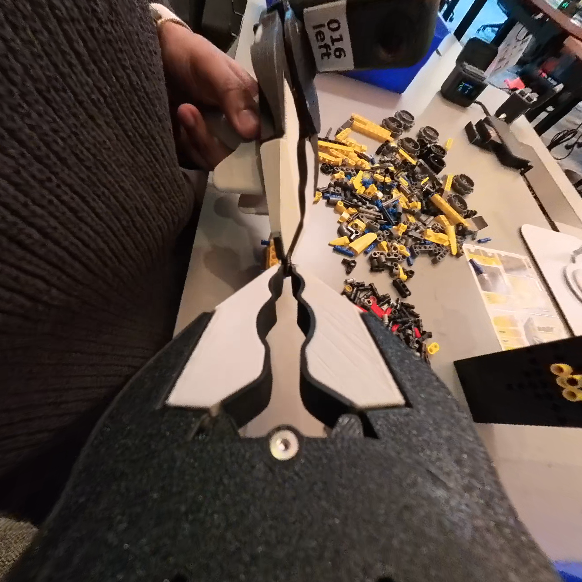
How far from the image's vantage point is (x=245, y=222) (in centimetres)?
25.2

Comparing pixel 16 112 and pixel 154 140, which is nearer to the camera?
pixel 16 112

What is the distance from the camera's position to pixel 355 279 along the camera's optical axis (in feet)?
0.857

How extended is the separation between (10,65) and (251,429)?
0.656 feet

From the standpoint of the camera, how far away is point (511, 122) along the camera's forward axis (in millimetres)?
593

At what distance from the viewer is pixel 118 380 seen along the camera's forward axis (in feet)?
0.516

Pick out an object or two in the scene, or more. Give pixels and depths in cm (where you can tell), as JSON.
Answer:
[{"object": "small black pin", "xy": [285, 266]}, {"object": "dark sweater", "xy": [78, 188], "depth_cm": 9.1}, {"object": "printed sheet", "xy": [516, 299], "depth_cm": 32.4}, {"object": "black block", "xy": [519, 384], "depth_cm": 19.5}]

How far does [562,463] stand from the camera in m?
0.236

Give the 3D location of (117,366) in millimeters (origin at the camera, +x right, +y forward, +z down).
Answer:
(-109, 154, 47)

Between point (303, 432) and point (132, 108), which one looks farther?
point (303, 432)

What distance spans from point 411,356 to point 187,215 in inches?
7.01

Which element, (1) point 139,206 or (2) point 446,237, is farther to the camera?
(2) point 446,237

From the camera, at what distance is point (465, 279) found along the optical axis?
31.3cm

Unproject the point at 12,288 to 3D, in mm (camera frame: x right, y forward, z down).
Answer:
(-90, 79, -1)

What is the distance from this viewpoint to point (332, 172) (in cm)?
32.5

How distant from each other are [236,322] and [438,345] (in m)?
0.232

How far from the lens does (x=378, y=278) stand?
27.1 centimetres

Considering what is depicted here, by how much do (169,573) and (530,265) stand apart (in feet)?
1.672
